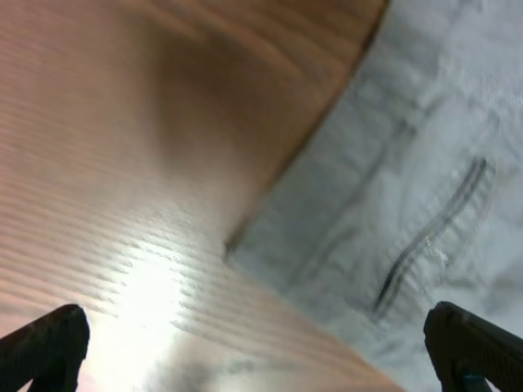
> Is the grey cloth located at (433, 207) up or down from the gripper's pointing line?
down
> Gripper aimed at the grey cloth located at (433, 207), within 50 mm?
nope
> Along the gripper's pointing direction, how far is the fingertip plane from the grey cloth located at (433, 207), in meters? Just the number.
0.141
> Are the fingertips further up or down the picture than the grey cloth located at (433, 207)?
down
